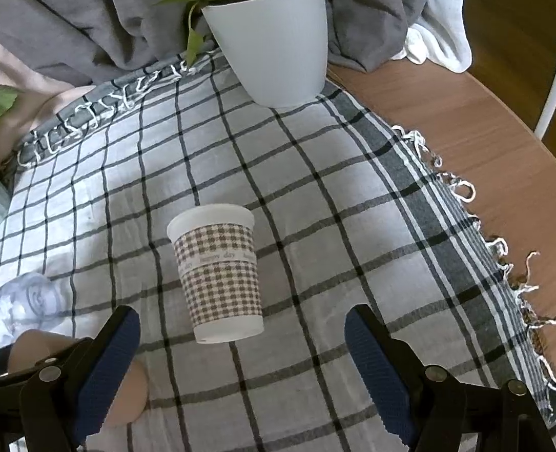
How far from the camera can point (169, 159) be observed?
1.220 ft

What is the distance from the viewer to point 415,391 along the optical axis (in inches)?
2.67

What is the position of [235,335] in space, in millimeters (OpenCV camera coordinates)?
(-29, 78, 214)

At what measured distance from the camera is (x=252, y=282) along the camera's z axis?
0.225 meters

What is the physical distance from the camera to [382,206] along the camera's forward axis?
27.9 centimetres

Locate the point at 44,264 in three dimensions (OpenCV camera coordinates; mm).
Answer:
(-303, 52, 328)

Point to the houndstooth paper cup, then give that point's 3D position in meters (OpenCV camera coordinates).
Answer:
[220, 273], at (-0.040, 0.033, 0.214)

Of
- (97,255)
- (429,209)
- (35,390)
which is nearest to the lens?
(35,390)

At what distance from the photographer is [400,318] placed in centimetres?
22.6

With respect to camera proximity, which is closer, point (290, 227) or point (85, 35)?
point (290, 227)

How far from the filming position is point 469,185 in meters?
0.272

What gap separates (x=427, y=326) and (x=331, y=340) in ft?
0.253

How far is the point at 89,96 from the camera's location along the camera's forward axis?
44.4cm

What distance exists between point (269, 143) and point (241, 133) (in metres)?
0.043

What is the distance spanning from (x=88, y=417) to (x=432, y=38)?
1.723ft

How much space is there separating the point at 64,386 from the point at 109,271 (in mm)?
271

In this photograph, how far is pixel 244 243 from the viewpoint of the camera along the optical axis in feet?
0.768

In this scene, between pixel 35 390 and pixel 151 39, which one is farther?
pixel 151 39
